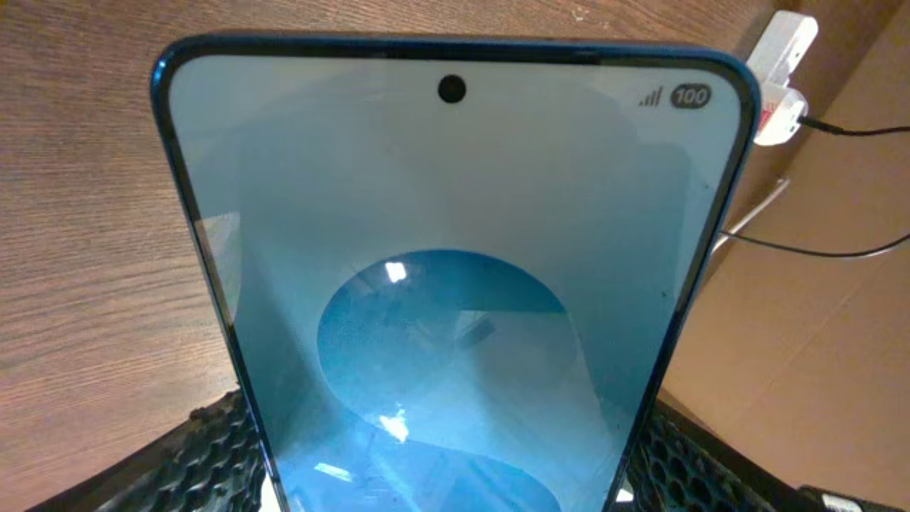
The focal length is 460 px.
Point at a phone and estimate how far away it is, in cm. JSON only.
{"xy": [457, 192], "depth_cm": 6.0}
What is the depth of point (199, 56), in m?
0.053
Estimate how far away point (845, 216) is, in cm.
66.8
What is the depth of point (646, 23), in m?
0.292
